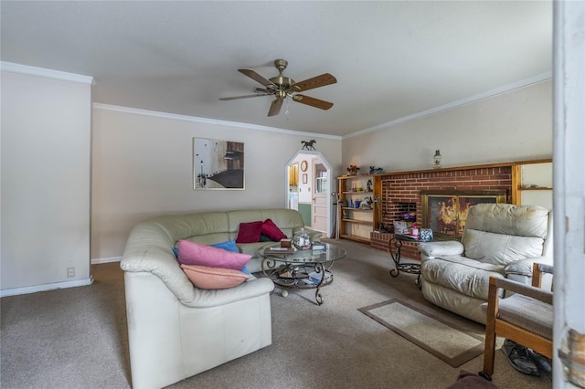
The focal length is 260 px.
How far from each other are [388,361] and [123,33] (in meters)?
3.39

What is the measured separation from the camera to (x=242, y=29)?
2246 mm

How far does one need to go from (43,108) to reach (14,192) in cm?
100

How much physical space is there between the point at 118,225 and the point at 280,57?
3.59 meters

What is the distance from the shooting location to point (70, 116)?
3.14 metres

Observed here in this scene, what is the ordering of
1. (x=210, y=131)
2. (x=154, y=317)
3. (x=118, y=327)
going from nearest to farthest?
(x=154, y=317), (x=118, y=327), (x=210, y=131)

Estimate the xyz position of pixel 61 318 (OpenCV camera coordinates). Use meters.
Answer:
(-2.12, 1.14, 2.41)

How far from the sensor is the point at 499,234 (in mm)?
2695

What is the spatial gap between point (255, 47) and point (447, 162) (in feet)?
11.1

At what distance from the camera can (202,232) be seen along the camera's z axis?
3850 millimetres

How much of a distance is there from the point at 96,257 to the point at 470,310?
493 cm

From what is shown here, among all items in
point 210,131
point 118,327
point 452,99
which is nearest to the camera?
point 118,327

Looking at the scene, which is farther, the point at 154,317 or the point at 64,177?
the point at 64,177

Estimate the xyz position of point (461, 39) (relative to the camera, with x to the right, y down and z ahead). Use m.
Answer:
(1.53, -1.41, 2.38)

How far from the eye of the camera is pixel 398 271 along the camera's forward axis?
11.6 feet

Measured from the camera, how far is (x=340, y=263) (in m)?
4.09

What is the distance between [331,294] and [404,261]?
1.79 meters

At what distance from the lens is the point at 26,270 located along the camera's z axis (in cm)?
296

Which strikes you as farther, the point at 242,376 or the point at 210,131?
the point at 210,131

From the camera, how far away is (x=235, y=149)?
16.8 feet

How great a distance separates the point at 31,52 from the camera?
104 inches

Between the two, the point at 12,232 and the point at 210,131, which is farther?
the point at 210,131

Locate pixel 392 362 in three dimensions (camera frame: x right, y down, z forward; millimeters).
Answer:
(691, 1164, 1809)
